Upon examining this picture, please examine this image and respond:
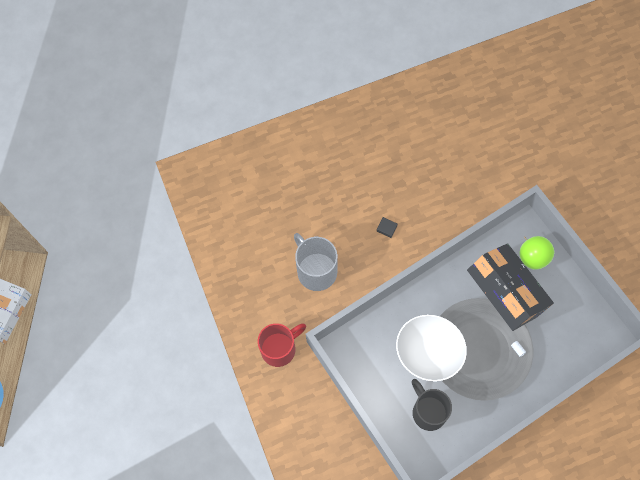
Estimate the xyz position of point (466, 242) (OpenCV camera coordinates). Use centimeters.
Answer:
(32.0, 0.5, 197.3)

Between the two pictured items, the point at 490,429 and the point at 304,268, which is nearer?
the point at 490,429

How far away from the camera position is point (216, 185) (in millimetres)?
2056

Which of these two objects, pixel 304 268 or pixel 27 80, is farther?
pixel 27 80

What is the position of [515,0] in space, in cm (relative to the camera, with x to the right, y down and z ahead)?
(63.9, -78.3, 294.9)

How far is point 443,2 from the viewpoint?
2951mm

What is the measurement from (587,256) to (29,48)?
1929 mm

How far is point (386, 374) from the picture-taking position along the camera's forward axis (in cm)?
190.2

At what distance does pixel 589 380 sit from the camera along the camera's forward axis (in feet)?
5.967

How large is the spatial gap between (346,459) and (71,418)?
1008 mm

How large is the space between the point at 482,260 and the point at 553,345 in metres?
0.241

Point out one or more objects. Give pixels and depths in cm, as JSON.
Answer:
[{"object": "mug", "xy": [278, 343], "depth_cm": 192.7}]

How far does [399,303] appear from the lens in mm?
1953

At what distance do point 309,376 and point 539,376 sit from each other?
0.483m

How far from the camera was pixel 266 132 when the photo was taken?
2.098 meters

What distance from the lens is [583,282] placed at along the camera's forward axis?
196.2cm

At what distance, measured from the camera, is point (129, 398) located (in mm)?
2537

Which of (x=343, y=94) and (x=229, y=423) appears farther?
(x=229, y=423)
